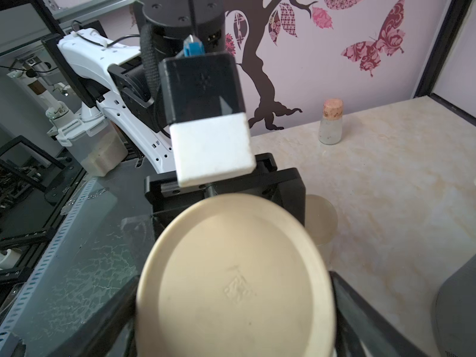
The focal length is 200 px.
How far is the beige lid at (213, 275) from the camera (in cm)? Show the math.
Actual span: about 7.5 cm
Edges: (141, 275), (328, 275)
Span in the image = 328 - 141 = 187 px
Depth = focal length * actual span / span in the image = 200 * 7.5 / 187 = 8.0 cm
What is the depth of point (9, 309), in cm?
48.0
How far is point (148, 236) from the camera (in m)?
0.128
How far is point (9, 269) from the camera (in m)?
0.535
